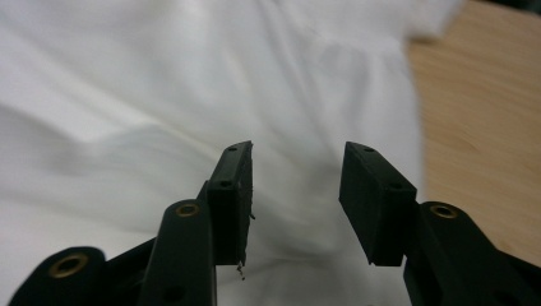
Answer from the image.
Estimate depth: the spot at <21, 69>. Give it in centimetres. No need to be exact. Approximately 19 centimetres
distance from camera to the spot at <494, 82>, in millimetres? Approximately 207 millimetres
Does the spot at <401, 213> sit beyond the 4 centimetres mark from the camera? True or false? True
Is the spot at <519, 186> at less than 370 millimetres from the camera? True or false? True
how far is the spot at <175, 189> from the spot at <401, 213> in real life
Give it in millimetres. Approximately 112 millimetres
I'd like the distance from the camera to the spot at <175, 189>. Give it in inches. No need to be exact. Approximately 6 inches
